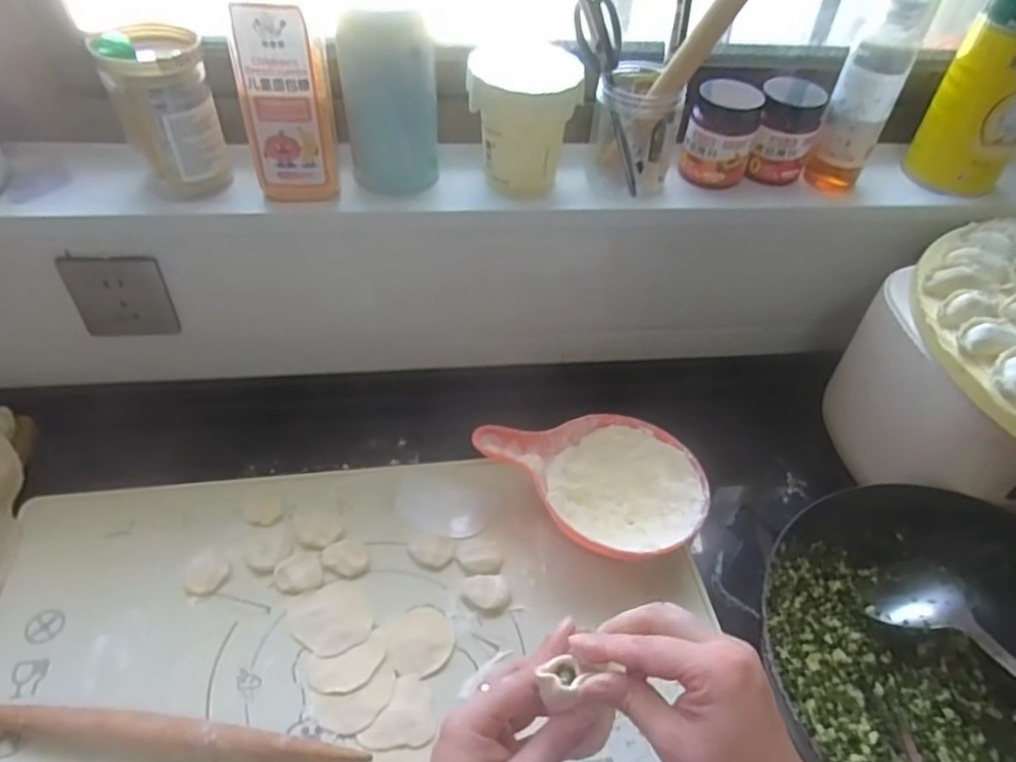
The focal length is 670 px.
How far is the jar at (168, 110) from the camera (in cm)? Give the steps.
Endpoints: (137, 23), (183, 198)
Real size ≈ 16.1 cm
Apparent size = √((183 − 137)² + (198 − 23)²) = 181 px
Distance = focal length × real size / apparent size = 670 × 16.1 / 181 = 59.6 cm
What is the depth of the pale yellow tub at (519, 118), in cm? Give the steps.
Endpoints: (525, 39), (526, 197)
Real size ≈ 15.4 cm
Apparent size = √((526 − 525)² + (197 − 39)²) = 158 px
Distance = focal length × real size / apparent size = 670 × 15.4 / 158 = 65.3 cm
